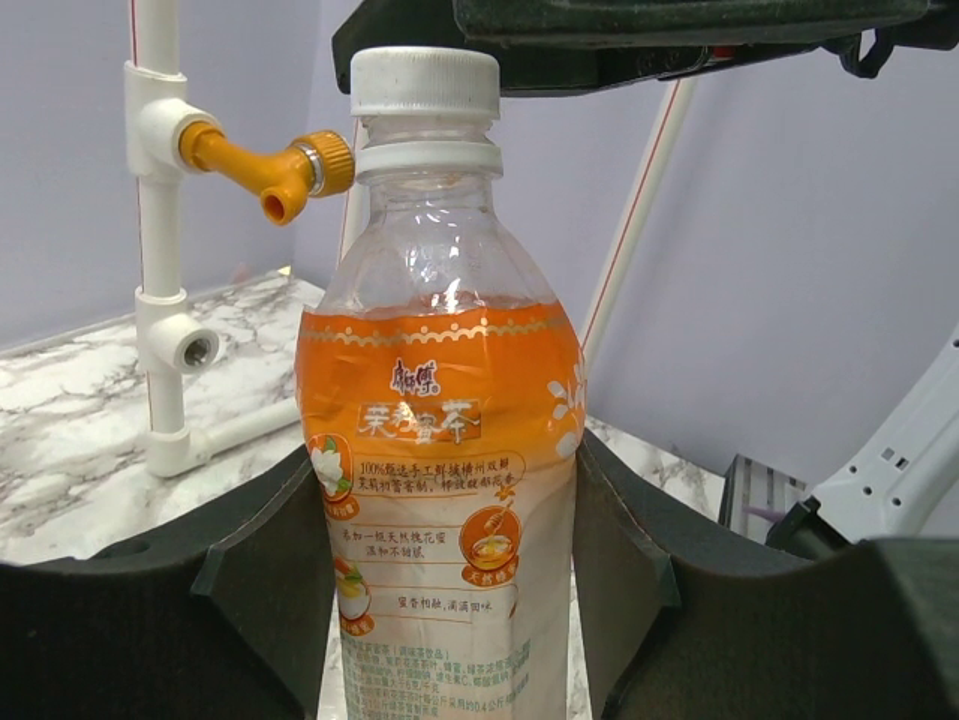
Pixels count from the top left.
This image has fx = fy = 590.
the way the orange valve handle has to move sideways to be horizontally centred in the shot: right.
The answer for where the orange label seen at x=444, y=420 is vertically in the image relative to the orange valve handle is down.
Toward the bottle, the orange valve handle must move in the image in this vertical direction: down.
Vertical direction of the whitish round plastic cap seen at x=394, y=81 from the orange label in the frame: up
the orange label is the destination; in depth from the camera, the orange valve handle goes closer
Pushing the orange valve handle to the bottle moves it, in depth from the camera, closer
